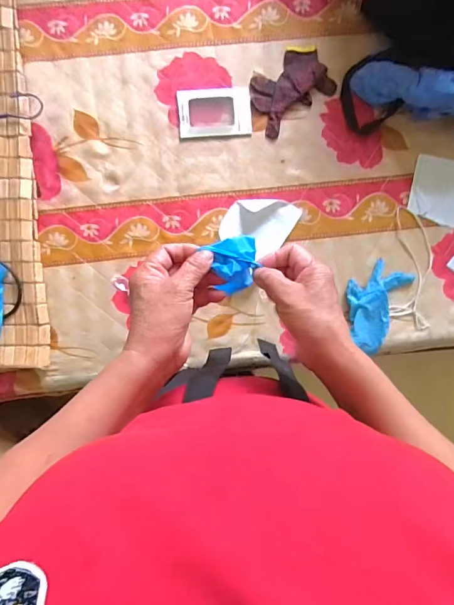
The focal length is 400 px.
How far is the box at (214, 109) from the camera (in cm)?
77.5
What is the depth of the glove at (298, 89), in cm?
78.1
